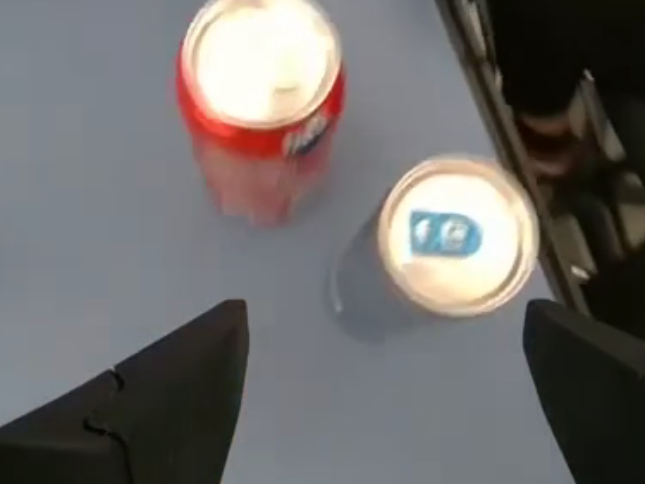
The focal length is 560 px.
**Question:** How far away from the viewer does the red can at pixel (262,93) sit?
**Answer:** 0.177 meters

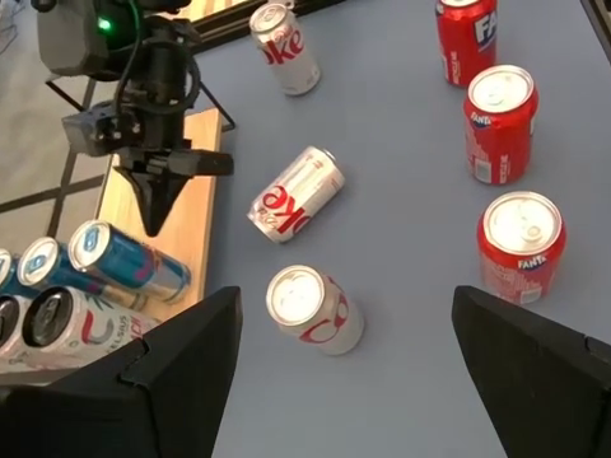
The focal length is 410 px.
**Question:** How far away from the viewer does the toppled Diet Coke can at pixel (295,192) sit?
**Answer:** 0.479 meters

